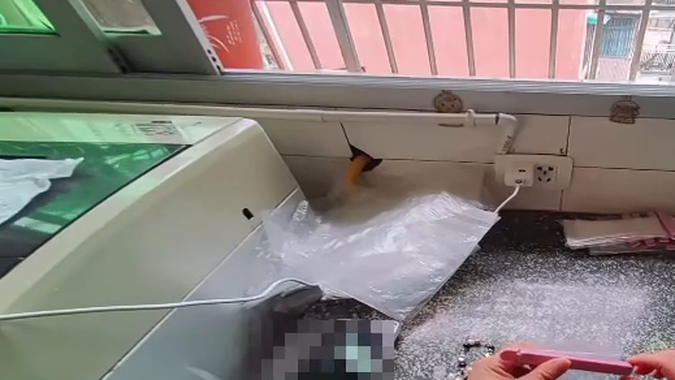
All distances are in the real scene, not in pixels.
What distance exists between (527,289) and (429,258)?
0.135 m

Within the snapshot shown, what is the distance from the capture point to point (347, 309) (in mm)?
523

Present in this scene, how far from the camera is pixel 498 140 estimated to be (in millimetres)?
597

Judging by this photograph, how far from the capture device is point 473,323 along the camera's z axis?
43.4 centimetres

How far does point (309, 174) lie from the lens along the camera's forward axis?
752 millimetres

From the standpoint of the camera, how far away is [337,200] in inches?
28.52

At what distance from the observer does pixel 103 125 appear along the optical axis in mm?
659

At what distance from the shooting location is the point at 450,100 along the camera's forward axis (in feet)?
2.017

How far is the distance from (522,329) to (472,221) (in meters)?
0.206

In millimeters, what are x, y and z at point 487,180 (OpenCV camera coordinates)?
(211, -32, 633)

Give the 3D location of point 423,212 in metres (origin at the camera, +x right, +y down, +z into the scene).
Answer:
(0.101, 0.031, 0.565)

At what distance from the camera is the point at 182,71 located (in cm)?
82.4

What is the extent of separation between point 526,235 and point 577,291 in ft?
0.568

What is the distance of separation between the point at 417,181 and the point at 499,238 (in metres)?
0.183

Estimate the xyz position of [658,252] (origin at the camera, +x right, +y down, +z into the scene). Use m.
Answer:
(0.423, 0.091, 0.466)

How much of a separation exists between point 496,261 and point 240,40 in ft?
3.193

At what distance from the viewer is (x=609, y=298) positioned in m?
0.408
